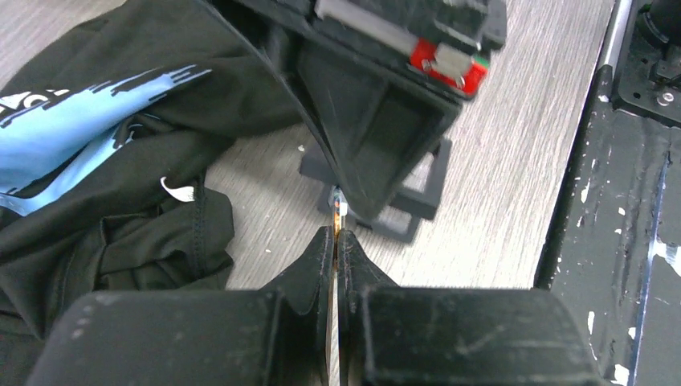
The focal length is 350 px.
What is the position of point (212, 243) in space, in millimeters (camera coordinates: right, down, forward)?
(-72, 28, 194)

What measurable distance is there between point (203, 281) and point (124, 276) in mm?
50

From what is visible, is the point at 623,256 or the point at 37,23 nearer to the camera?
the point at 623,256

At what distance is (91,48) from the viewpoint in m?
0.266

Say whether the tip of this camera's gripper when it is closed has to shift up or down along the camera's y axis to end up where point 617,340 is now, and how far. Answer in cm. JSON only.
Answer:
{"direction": "down", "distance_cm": 7.8}

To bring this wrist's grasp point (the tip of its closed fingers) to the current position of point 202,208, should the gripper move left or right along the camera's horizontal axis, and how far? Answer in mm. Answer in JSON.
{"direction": "left", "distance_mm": 76}

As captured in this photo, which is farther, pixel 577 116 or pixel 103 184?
pixel 577 116

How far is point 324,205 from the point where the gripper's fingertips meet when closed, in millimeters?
100

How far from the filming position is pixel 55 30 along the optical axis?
29.4cm

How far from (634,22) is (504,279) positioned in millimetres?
277

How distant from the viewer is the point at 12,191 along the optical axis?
0.715 ft

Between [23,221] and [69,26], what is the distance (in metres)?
0.217

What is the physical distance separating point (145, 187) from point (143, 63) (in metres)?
0.113

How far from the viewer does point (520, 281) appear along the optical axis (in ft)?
0.783

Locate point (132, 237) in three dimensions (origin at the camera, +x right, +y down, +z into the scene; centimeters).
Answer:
(-12.2, 2.6, 20.3)

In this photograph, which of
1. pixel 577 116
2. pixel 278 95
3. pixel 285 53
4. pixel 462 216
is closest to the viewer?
pixel 285 53

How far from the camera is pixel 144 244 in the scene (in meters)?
0.202

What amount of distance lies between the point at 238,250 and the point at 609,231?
10.55 inches

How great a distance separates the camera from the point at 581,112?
28.9 centimetres

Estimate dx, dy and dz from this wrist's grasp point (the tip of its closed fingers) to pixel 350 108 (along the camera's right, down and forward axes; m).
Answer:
(0.007, -0.050, -0.020)

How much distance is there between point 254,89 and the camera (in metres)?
0.223

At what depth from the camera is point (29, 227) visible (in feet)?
0.558

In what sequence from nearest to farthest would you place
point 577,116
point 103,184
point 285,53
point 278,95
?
point 285,53
point 103,184
point 278,95
point 577,116

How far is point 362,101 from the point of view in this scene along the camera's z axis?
0.125 meters

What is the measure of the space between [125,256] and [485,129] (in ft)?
0.890

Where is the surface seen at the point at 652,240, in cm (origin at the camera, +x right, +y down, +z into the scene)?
(22.6, 3.3, 24.9)
